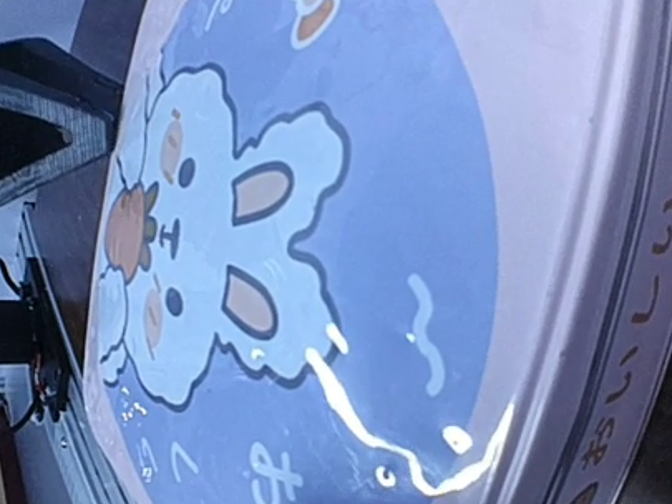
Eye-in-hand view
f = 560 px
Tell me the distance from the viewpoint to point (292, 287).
I'd say 101 millimeters.
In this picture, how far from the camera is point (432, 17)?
Around 83 millimeters.
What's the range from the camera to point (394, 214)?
85 millimeters or so.
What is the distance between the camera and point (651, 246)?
I'd estimate 76 millimeters.
